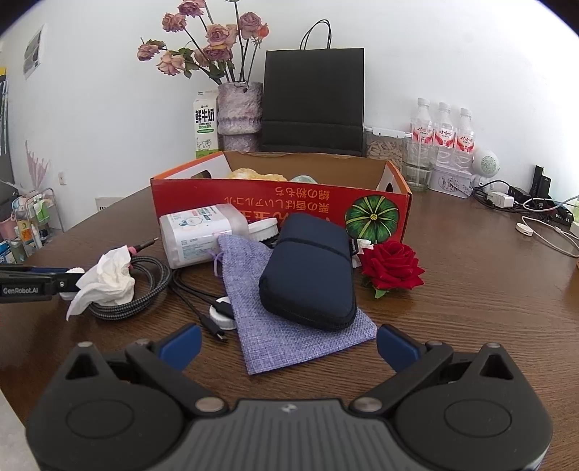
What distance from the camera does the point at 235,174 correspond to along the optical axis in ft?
1.212

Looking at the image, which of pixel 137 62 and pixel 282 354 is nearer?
pixel 282 354

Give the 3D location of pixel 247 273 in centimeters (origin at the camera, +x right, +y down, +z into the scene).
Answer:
(-3.6, 1.0, 22.3)

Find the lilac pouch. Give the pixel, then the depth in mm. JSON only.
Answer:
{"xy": [282, 337], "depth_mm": 175}

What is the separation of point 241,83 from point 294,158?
303 millimetres

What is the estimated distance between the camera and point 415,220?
38.8cm

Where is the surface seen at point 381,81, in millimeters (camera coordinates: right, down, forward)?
(244, -478, 569)

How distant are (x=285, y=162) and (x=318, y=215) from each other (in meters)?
0.242

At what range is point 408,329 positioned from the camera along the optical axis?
0.191 m

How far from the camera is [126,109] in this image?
80.5 cm

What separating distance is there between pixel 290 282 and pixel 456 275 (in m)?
0.195

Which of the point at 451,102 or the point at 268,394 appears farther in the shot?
the point at 451,102

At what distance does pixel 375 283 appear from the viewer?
220 mm

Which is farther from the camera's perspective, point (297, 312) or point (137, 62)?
point (137, 62)

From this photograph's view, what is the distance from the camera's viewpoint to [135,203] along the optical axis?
0.463 meters

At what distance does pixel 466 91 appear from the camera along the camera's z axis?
0.499 m

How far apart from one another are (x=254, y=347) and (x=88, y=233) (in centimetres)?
37.1

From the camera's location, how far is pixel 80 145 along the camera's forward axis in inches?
37.75
